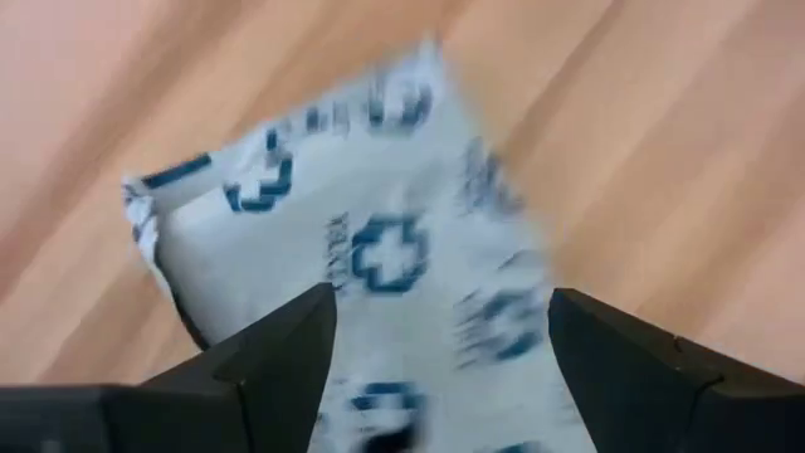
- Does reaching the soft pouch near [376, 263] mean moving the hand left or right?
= left
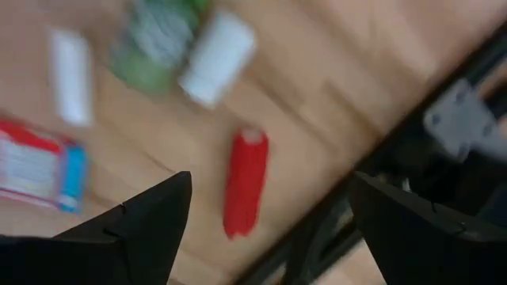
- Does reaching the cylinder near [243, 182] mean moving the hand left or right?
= left
